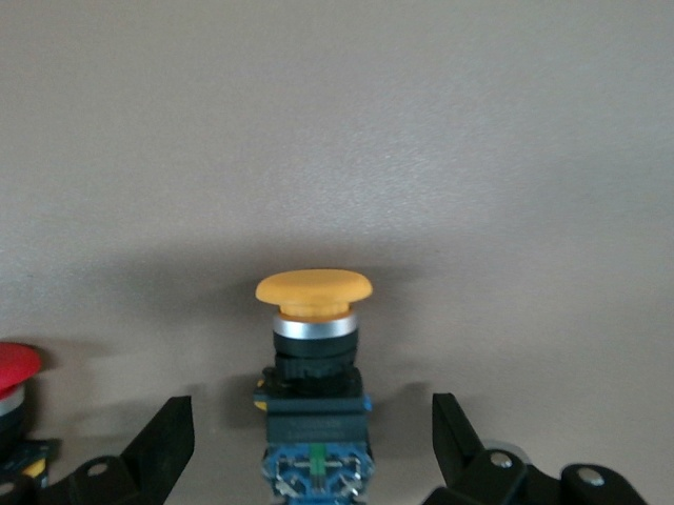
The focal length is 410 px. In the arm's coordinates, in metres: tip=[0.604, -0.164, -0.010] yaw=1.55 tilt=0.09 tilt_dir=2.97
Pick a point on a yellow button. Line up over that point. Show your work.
Yellow button: pixel (314, 346)
Going straight down, the gripper lands at: (312, 402)
Offset right in the image ≈ 0.002 m
Offset up in the image ≈ 0.029 m
Image right, in the arm's axes = (cos(yaw), sin(yaw)) = (cos(1.55), sin(1.55)) = (0.021, 1.000)
Image up, in the arm's axes = (-sin(yaw), cos(yaw)) = (-1.000, 0.021)
Move = offset right · image right + offset up · image up = 0.002 · (0.021, 1.000) + 0.029 · (-1.000, 0.021) = (-0.029, 0.003) m
New position = tip + move = (0.604, -0.164) + (-0.029, 0.003) = (0.575, -0.161) m
Length of the move = √((-0.029)² + 0.003²) = 0.029 m
Lined up to begin with (within 0.02 m)? 0.029 ≥ 0.02, so no
